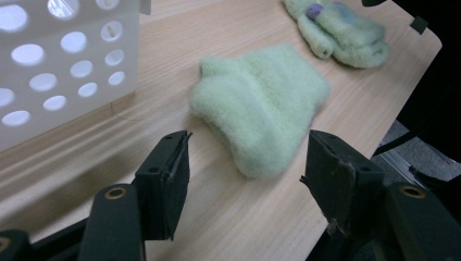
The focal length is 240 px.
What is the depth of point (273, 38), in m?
0.221
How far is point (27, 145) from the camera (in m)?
0.113
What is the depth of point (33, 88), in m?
0.092
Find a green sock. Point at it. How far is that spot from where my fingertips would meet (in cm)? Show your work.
Where the fingertips would meet: at (251, 144), depth ≈ 11.2 cm
Green sock: at (261, 102), depth ≈ 14.8 cm
Ahead = object depth − fingertip depth = 14.8 − 11.2 = 3.6 cm
Right of the fingertips ≈ 0.9 cm
Down from the fingertips ≈ -2.4 cm
Distance = √(ahead² + right² + down²) = √(3.6² + 0.9² + (-2.4)²) = 4.4 cm
